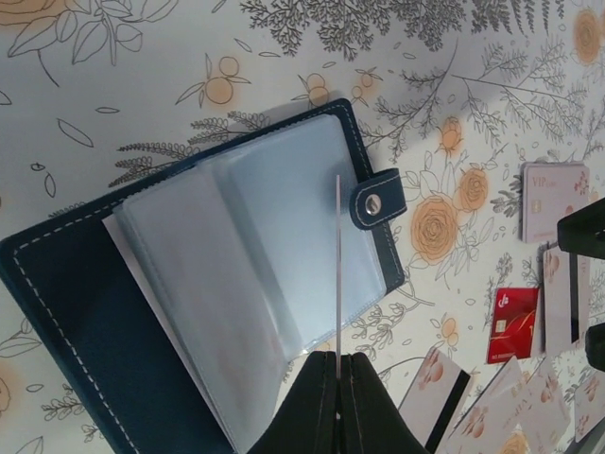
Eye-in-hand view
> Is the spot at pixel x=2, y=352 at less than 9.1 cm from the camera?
no
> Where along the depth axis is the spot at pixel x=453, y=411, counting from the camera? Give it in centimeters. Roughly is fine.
26 cm
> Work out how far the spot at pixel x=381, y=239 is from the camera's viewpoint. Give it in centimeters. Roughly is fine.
21 cm
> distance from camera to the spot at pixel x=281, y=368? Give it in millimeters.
176 mm
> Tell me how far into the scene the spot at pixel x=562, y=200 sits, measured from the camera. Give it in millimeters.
295 mm
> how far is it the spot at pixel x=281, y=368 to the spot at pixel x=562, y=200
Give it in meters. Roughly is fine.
0.25 m
